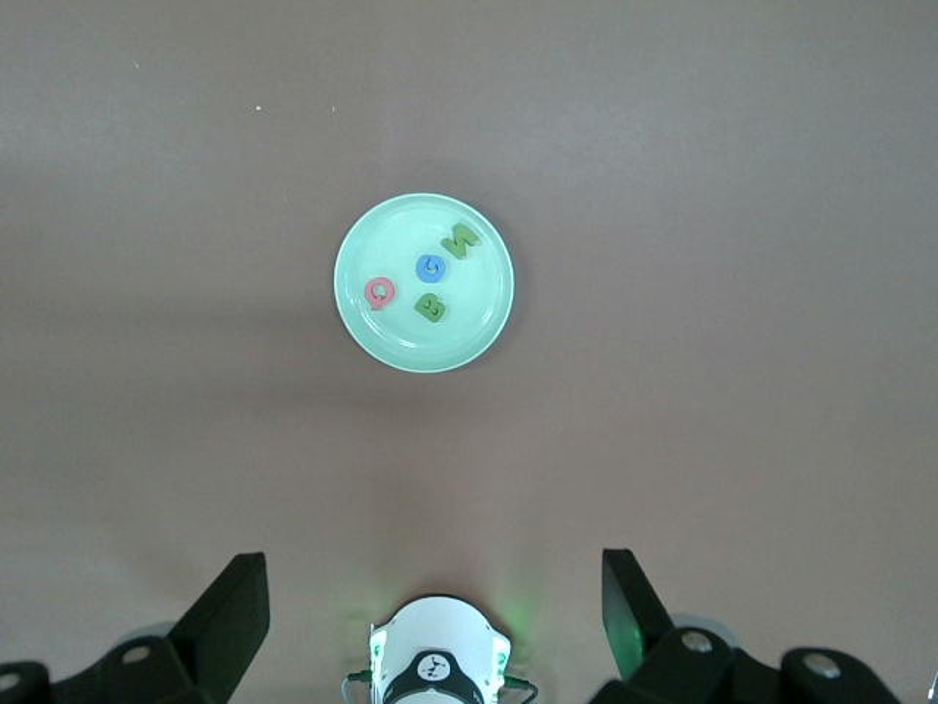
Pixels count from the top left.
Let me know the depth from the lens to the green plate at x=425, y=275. 64.4 cm
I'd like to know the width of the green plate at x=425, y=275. 19.8 cm
